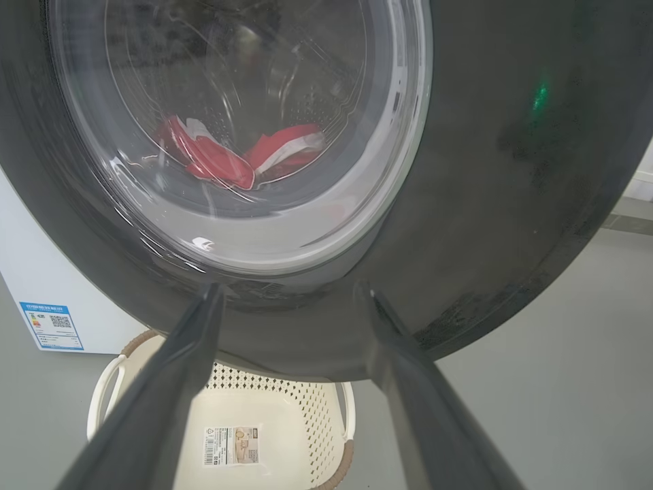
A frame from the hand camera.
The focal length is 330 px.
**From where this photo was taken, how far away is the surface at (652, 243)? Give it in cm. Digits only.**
144.3

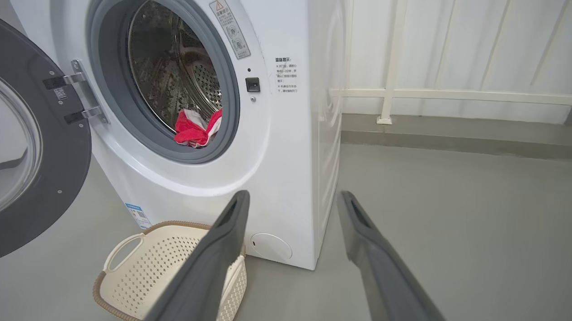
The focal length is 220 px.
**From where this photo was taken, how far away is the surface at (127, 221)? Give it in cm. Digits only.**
80.1

